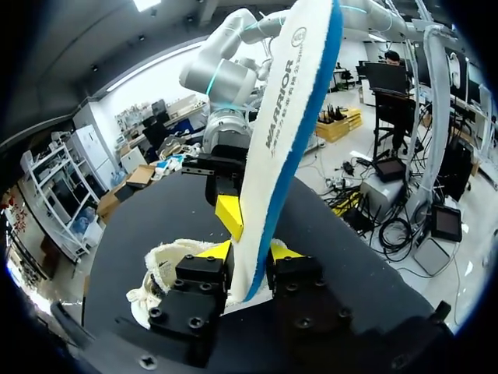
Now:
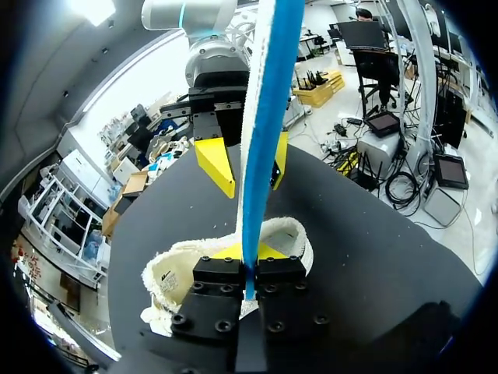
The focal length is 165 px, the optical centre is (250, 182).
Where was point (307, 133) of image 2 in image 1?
[316, 166]
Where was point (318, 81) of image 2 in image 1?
[337, 116]
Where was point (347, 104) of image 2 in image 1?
[360, 143]
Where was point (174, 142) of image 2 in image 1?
[187, 146]
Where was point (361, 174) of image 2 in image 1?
[358, 215]
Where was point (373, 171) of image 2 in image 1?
[370, 213]
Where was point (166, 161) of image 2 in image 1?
[175, 162]
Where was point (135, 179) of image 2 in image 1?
[141, 171]
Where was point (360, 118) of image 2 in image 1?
[370, 159]
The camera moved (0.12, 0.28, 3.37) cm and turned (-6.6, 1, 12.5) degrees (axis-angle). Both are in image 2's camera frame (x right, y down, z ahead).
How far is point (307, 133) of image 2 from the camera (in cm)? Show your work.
Same point in image 1: (316, 166)
Lens distortion: small
Without the rotation = (316, 166) rotated by (6.6, -1, -12.5) degrees = (307, 133)
Shift in x = 307 − 307 = 0 px, too small to triangulate
Estimated depth ≈ 159.2 cm
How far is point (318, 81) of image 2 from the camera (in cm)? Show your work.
Same point in image 1: (337, 116)
Lens distortion: too large to triangulate
Estimated depth ≈ 174.7 cm
